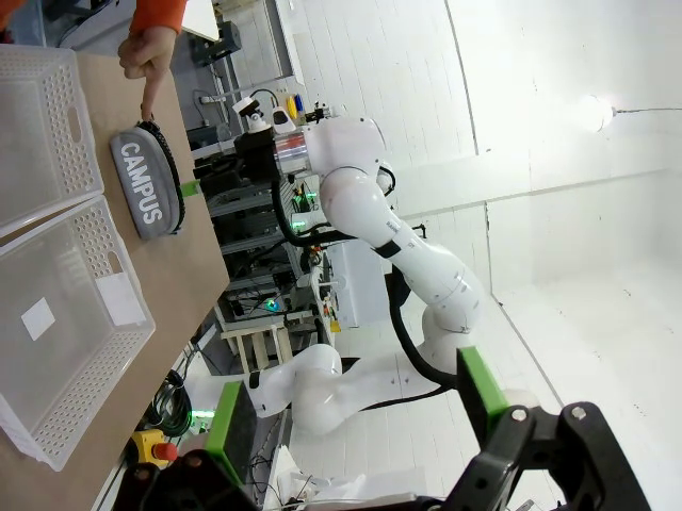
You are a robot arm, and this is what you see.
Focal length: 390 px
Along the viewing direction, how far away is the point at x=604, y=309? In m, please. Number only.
3.58

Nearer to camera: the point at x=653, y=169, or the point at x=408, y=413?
point at x=408, y=413

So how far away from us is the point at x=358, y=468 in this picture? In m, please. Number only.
2.75

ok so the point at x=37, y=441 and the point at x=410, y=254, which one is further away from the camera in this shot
point at x=410, y=254

